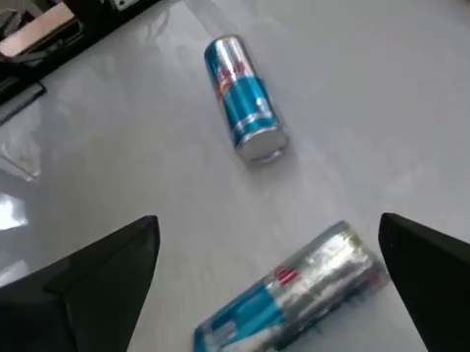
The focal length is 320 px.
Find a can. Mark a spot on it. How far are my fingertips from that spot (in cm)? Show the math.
Where the fingertips would meet: pixel (275, 229), depth ≈ 10.9 cm
Can: pixel (258, 135), depth ≈ 26.7 cm
Forward = object depth − fingertip depth = 26.7 − 10.9 = 15.8 cm
Right of the fingertips ≈ 0.2 cm
Down from the fingertips ≈ -5.2 cm
Total distance = √(forward² + right² + down²) = √(15.8² + 0.2² + (-5.2)²) = 16.6 cm
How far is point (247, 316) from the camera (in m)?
0.20
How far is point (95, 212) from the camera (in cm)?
34.8
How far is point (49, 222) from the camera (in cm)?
36.4
